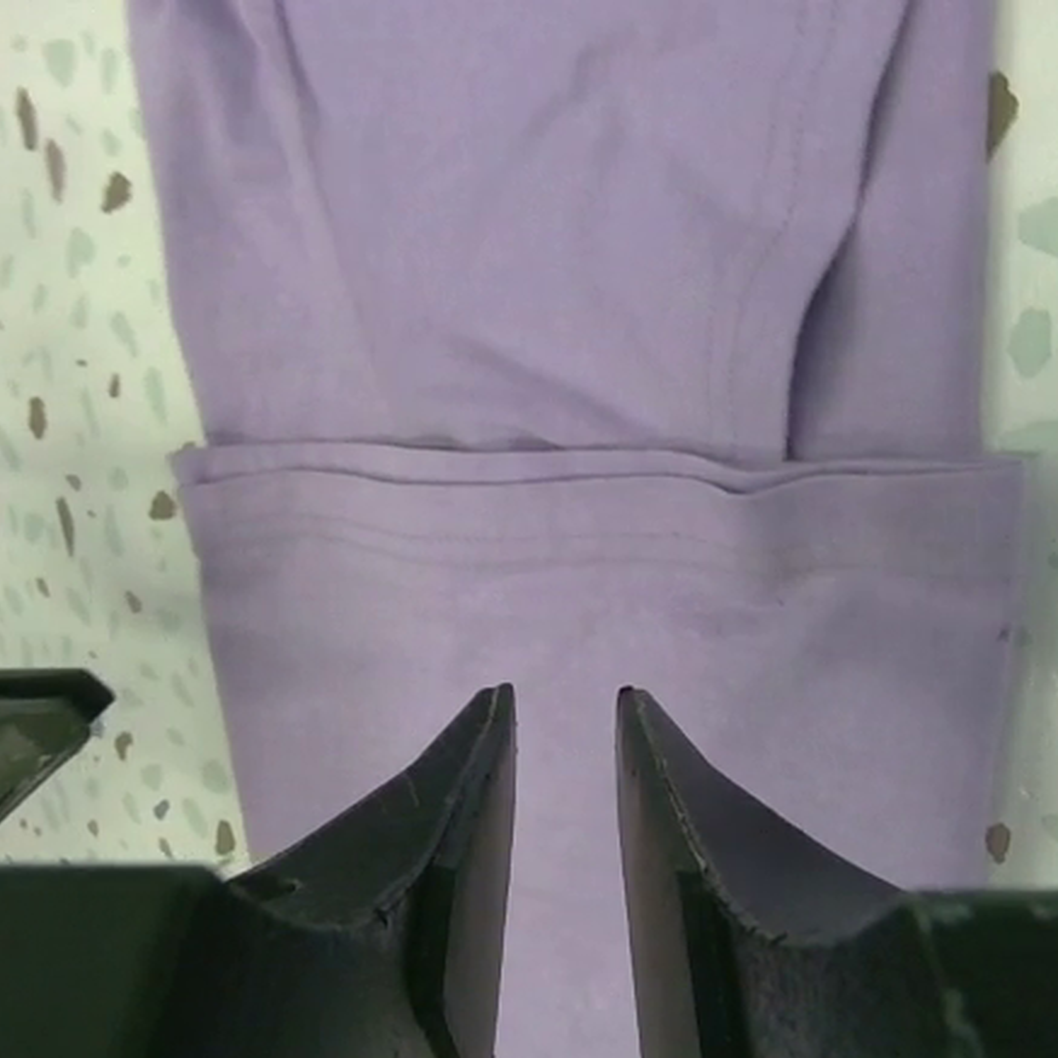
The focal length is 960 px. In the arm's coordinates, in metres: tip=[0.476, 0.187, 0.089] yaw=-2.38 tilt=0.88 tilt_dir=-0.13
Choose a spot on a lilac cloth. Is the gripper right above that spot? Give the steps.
Lilac cloth: at (577, 303)
Where the gripper would land: (773, 613)
Offset right in the image ≈ -0.050 m
Offset up in the image ≈ 0.066 m
Image right, in the arm's axes = (cos(yaw), sin(yaw)) = (cos(-2.38), sin(-2.38)) = (-0.724, -0.690)
Image up, in the arm's axes = (-sin(yaw), cos(yaw)) = (0.690, -0.724)
Move = offset right * image right + offset up * image up = -0.050 * (-0.724, -0.690) + 0.066 * (0.690, -0.724) = (0.082, -0.013) m
New position = tip + move = (0.476, 0.187) + (0.082, -0.013) = (0.558, 0.174) m
Distance to move = sqrt(0.082^2 + (-0.013)^2) = 0.083 m
Lined up (within 0.02 m)? 0.083 >= 0.02, so no
